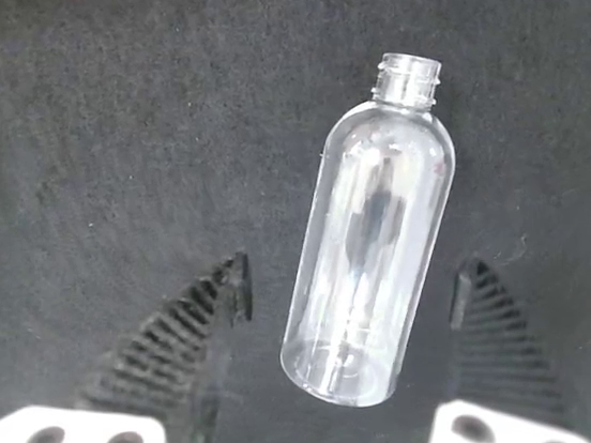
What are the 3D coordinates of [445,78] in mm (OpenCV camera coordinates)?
(51, -49, 165)

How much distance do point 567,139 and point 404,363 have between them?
10.3 centimetres

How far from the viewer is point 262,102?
0.164 metres

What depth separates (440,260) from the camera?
0.602ft

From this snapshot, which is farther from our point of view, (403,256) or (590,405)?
(590,405)

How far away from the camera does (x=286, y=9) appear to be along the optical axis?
0.513 feet

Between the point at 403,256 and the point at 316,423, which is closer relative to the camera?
the point at 403,256

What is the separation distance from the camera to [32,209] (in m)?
0.170

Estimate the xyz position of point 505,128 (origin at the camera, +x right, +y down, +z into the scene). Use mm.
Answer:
(74, -33, 171)

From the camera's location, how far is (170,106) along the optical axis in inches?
6.41

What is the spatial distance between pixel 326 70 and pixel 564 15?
81mm

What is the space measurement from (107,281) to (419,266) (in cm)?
11.2

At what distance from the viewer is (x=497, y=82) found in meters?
0.167

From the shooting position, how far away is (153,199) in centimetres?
17.2

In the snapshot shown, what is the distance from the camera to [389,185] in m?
0.142

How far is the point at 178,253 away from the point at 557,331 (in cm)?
15.0

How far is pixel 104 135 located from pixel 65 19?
0.038 meters

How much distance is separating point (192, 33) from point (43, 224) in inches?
3.37

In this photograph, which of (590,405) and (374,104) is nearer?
(374,104)

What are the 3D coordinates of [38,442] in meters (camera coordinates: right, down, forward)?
(-0.039, 0.033, 0.074)

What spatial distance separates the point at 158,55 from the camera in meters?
0.158
